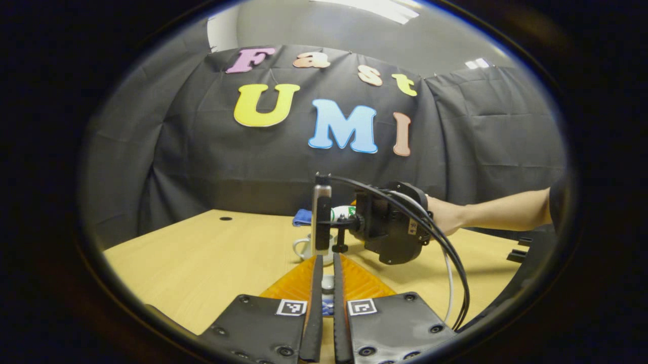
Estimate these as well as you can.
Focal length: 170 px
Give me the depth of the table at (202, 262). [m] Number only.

0.248

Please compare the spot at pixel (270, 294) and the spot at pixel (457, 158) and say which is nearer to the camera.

spot at pixel (270, 294)

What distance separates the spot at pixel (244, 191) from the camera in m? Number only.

0.750

